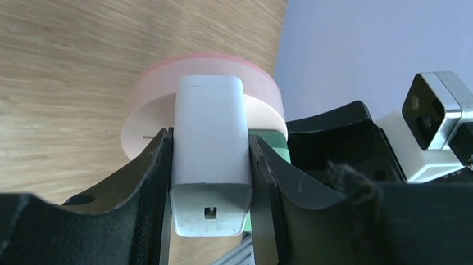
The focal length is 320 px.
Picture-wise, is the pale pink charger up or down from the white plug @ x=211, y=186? Up
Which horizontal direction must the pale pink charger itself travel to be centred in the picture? Right
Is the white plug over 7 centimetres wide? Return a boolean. False
